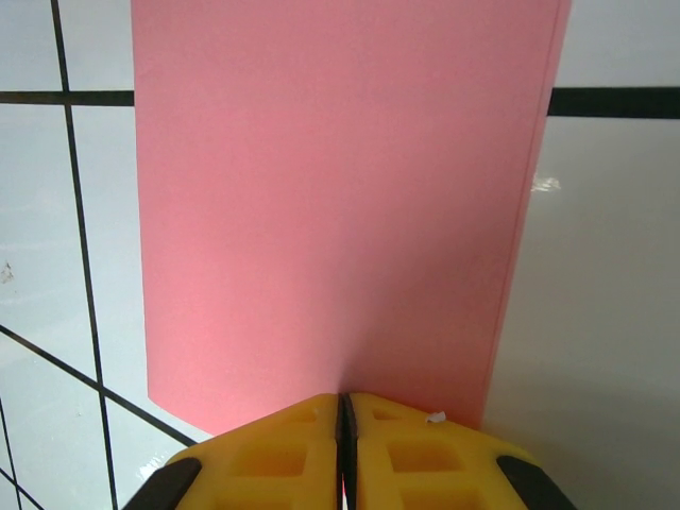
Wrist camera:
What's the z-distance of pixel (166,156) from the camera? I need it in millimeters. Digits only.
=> 106
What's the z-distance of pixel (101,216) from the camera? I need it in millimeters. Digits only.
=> 128
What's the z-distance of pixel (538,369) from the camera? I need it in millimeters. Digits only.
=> 70
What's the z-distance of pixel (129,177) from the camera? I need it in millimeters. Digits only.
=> 117
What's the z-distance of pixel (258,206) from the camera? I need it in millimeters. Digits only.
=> 93
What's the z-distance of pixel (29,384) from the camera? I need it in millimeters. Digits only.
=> 188
